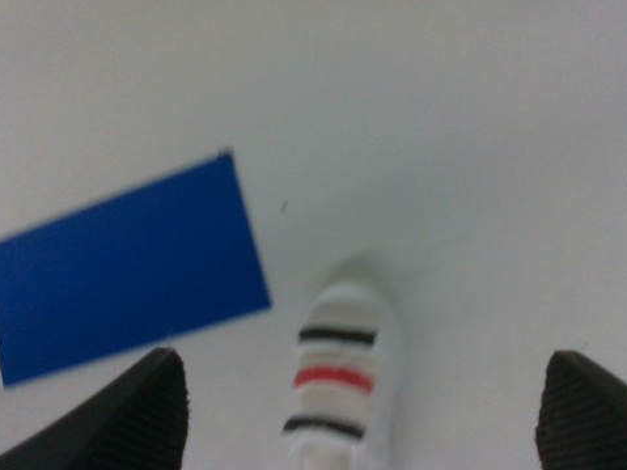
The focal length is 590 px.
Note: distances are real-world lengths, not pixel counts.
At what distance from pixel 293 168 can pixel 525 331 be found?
0.501 ft

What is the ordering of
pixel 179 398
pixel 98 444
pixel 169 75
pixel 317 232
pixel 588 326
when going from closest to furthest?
1. pixel 98 444
2. pixel 179 398
3. pixel 588 326
4. pixel 317 232
5. pixel 169 75

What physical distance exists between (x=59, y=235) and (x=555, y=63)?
1.045ft

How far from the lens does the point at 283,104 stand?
347mm

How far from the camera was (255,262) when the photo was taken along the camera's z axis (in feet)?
1.123

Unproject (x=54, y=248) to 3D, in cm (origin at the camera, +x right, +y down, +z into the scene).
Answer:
(-17.2, 0.9, 40.0)

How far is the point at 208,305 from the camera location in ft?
1.151

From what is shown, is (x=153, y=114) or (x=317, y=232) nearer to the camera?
(x=317, y=232)

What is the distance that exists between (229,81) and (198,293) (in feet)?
0.425

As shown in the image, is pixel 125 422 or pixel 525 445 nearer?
pixel 125 422

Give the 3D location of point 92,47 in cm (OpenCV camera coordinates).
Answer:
(-14.6, -12.4, 39.7)

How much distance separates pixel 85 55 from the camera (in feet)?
1.306

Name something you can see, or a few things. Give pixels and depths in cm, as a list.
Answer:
- white worktop (539,155): 29.1 cm
- white shoe (343,372): 27.5 cm
- dark blue mat (121,266): 37.7 cm

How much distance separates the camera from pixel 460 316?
0.983ft

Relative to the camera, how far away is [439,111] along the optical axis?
312mm

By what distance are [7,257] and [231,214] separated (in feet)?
0.577

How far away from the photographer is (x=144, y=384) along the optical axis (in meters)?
0.099

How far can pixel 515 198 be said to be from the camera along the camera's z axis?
0.965 ft
